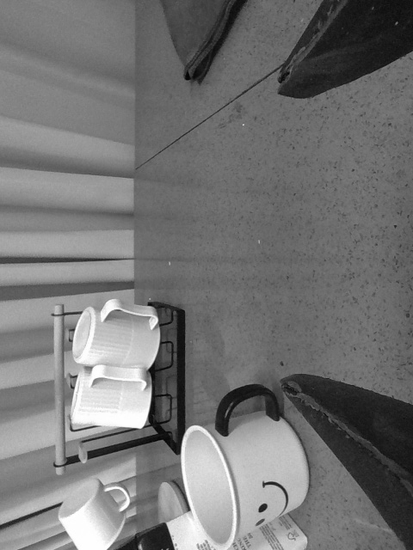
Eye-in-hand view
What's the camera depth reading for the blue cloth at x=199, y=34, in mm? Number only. 435
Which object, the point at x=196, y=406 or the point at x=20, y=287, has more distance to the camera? point at x=20, y=287
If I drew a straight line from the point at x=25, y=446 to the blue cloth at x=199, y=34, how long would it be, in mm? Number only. 741
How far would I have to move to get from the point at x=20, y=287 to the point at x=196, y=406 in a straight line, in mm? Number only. 413
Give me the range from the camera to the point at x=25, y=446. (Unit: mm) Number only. 637
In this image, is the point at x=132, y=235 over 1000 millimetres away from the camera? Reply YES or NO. NO
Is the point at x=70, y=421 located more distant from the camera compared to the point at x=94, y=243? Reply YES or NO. NO
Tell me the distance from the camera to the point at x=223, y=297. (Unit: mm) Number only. 435
